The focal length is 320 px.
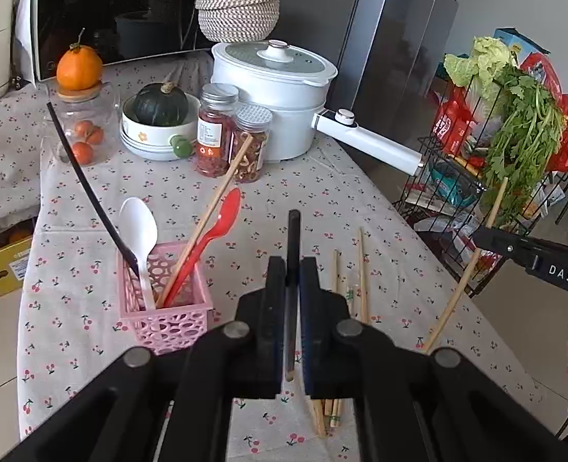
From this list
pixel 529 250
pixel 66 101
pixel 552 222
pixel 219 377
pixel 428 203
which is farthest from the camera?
pixel 552 222

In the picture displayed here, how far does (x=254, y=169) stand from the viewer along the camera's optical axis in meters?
0.517

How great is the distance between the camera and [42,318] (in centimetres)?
27.8

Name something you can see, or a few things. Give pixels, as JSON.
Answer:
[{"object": "black chopstick", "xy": [293, 244]}]

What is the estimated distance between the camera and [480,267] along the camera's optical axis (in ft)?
1.879

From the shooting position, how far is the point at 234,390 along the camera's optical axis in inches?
2.84

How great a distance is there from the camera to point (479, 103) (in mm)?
466

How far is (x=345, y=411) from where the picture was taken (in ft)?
0.952

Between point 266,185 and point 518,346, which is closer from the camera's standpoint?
point 266,185

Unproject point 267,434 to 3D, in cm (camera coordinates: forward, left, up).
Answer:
(26.2, 1.6, -19.8)

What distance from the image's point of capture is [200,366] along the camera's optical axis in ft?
0.224

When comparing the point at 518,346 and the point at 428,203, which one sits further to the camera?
the point at 518,346

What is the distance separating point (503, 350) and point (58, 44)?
879 mm

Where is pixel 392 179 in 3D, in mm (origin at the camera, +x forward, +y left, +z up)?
(1207, -430, 197)

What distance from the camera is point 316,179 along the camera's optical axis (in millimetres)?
580

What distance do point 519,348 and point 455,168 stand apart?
110.5 centimetres

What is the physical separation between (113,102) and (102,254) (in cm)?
30.0

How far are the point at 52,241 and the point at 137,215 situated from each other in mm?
207
